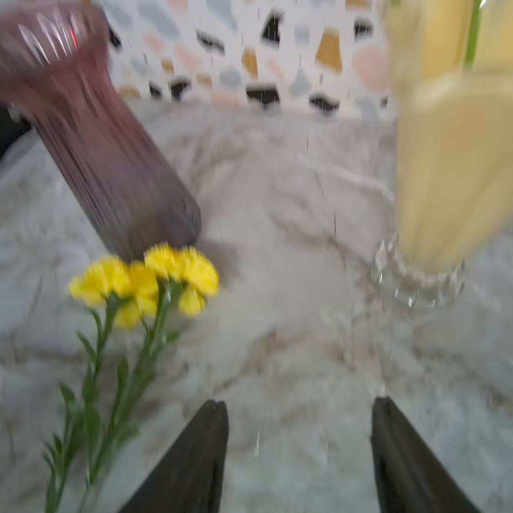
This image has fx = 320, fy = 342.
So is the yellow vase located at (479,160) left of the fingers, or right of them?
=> right
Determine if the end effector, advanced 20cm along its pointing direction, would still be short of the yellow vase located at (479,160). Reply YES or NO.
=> NO.
